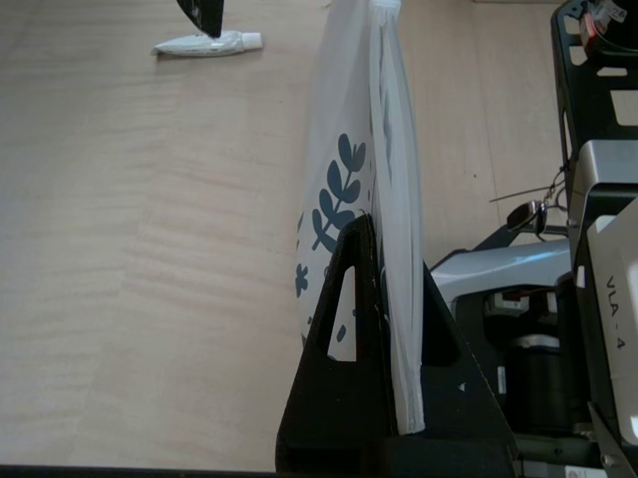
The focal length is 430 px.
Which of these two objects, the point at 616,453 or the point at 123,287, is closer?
the point at 123,287

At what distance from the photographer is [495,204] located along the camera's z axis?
3.588ft

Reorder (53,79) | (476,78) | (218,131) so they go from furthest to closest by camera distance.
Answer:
(476,78) → (53,79) → (218,131)

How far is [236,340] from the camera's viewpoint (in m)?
0.210

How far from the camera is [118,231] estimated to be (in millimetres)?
242

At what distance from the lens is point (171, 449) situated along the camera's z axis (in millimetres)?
190

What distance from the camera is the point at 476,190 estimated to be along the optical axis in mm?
1112

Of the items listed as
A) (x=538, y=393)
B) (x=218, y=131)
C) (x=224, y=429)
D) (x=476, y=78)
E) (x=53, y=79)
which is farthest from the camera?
(x=476, y=78)

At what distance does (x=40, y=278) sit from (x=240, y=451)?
0.140m

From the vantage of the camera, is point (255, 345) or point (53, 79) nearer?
point (255, 345)

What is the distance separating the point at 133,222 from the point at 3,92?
5.82 inches

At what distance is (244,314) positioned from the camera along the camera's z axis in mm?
216

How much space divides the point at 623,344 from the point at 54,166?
1.394 ft

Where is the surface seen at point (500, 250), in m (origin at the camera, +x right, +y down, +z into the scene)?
(0.327, 0.021, 0.766)

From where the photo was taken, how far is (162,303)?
221 mm

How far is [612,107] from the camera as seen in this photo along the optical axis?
1.473 ft

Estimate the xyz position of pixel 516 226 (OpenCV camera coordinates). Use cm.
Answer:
(25.0, -1.6, 53.6)

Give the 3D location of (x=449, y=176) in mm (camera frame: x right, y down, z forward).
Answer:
(344, -162, 1128)

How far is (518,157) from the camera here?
1.156 m

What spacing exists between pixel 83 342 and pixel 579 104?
0.504 metres

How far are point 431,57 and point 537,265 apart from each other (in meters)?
0.837

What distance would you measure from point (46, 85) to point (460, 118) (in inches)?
43.94

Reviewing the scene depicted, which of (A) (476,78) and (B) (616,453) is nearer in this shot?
(B) (616,453)
